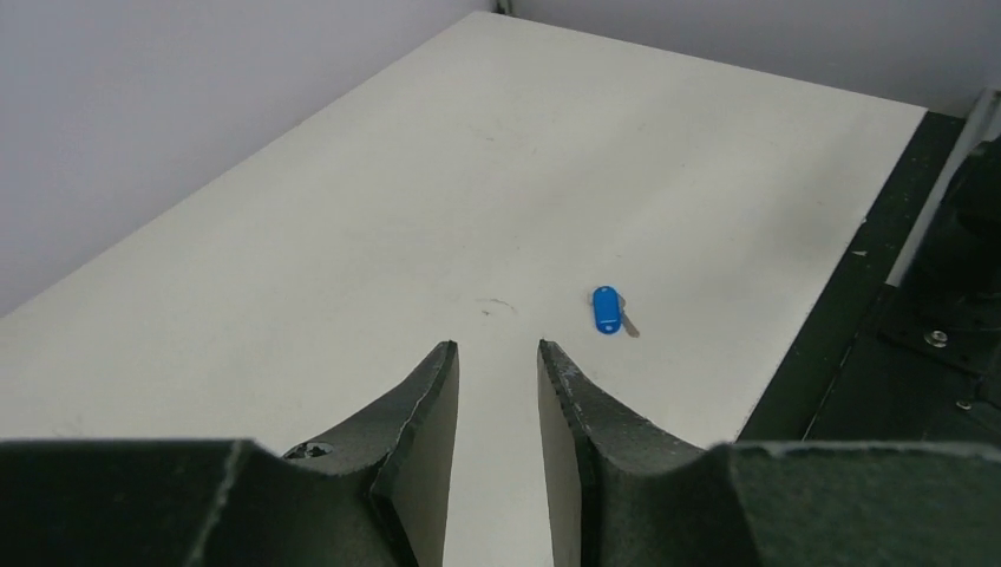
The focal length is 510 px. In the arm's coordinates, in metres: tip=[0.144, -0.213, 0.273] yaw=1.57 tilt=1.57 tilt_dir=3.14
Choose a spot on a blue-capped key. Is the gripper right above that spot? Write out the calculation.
Blue-capped key: at (606, 295)
Going straight down, the gripper lands at: (557, 558)
Error right in the picture ~ 0.057 m
Error up in the picture ~ 0.212 m
Picture right, in the arm's axes = (cos(yaw), sin(yaw)) = (cos(1.57), sin(1.57)) = (0.001, 1.000)
Picture up, in the arm's axes = (-sin(yaw), cos(yaw)) = (-1.000, 0.001)
Move = error right * picture right + error up * picture up = 0.057 * (0.001, 1.000) + 0.212 * (-1.000, 0.001) = (-0.212, 0.057) m
Goal = tip + move = (0.144, -0.213) + (-0.212, 0.057) = (-0.068, -0.156) m
Distance to move = sqrt((-0.212)**2 + 0.057**2) = 0.220 m
Lined up (within 0.02 m)? 0.220 >= 0.02, so no
